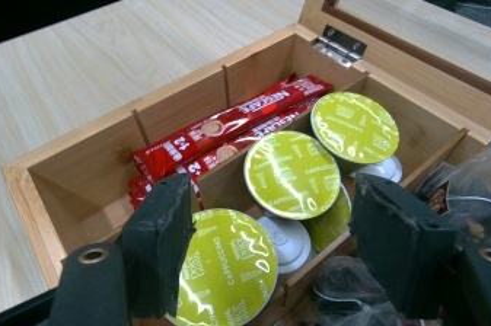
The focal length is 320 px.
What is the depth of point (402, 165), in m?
0.22
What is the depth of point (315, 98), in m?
0.24
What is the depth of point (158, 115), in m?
0.21
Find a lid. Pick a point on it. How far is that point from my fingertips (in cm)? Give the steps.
Where the fingertips would meet: pixel (269, 192), depth ≈ 11.2 cm
Lid: pixel (290, 166), depth ≈ 17.1 cm
Ahead = object depth - fingertip depth = 17.1 - 11.2 = 5.9 cm
Right of the fingertips ≈ 1.6 cm
Down from the fingertips ≈ -1.1 cm
Straight-line distance = √(ahead² + right² + down²) = √(5.9² + 1.6² + (-1.1)²) = 6.2 cm
